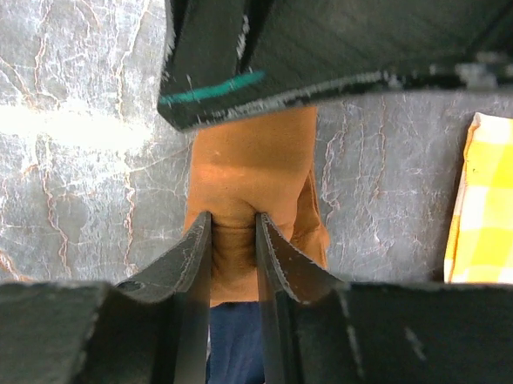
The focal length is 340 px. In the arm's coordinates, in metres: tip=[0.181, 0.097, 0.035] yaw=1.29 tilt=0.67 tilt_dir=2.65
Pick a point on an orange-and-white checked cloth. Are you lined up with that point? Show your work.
Orange-and-white checked cloth: pixel (482, 242)
Spot straight below the gripper: (234, 224)
Gap right in the image ≈ 0.154 m
Gap up in the image ≈ -0.031 m
Image right, in the arm's axes = (cos(yaw), sin(yaw)) = (cos(1.29), sin(1.29)) = (0.277, 0.961)
Image up, in the arm's axes = (-sin(yaw), cos(yaw)) = (-0.961, 0.277)
Move = gap right · image right + gap up · image up = 0.154 · (0.277, 0.961) + (-0.031) · (-0.961, 0.277) = (0.072, 0.139) m
New position = tip + move = (0.181, 0.097) + (0.072, 0.139) = (0.253, 0.236) m
Distance to move = √(0.072² + 0.139²) = 0.157 m
Lined up (within 0.02 m)? 0.157 ≥ 0.02, so no
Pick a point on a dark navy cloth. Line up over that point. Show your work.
Dark navy cloth: pixel (235, 361)
Spot straight below the gripper: (234, 224)
Gap right in the image ≈ 0.000 m
Gap up in the image ≈ -0.071 m
Image right, in the arm's axes = (cos(yaw), sin(yaw)) = (cos(1.29), sin(1.29)) = (0.277, 0.961)
Image up, in the arm's axes = (-sin(yaw), cos(yaw)) = (-0.961, 0.277)
Move = gap right · image right + gap up · image up = 0.000 · (0.277, 0.961) + (-0.071) · (-0.961, 0.277) = (0.068, -0.020) m
New position = tip + move = (0.181, 0.097) + (0.068, -0.020) = (0.249, 0.077) m
Distance to move = √(0.068² + (-0.020)²) = 0.071 m
Lined up already (within 0.02 m)? 0.071 ≥ 0.02, so no
